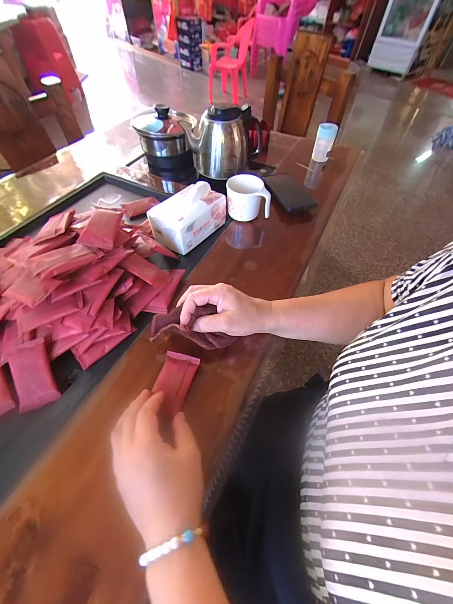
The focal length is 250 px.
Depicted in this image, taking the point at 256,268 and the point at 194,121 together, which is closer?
the point at 256,268

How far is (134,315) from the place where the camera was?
410 mm

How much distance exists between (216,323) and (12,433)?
294 mm

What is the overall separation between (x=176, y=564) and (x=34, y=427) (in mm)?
243

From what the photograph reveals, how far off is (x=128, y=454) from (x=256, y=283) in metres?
0.317

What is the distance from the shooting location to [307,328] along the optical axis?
0.366 meters

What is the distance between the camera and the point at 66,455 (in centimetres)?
29.7

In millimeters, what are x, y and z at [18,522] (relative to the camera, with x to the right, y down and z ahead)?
(-217, 231, 264)

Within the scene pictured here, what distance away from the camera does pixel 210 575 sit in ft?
0.676

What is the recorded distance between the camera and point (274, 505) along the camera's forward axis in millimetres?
397

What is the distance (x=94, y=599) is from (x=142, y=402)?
6.76 inches

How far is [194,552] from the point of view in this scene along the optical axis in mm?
212

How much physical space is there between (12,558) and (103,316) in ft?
0.861

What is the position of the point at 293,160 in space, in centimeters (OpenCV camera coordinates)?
(19.7, -41.4, 73.8)

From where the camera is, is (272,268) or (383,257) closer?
(272,268)

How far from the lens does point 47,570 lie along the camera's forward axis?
0.803ft

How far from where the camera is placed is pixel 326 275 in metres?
1.409

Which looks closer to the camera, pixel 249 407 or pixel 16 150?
pixel 249 407

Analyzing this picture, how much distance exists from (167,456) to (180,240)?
1.153 ft

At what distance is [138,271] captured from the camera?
1.351ft

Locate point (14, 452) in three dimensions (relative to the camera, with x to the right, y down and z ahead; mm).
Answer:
(-256, 182, 306)

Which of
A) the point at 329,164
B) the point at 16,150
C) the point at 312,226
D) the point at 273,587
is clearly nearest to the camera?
the point at 273,587

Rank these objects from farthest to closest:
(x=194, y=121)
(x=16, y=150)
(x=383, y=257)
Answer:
(x=383, y=257) > (x=16, y=150) > (x=194, y=121)
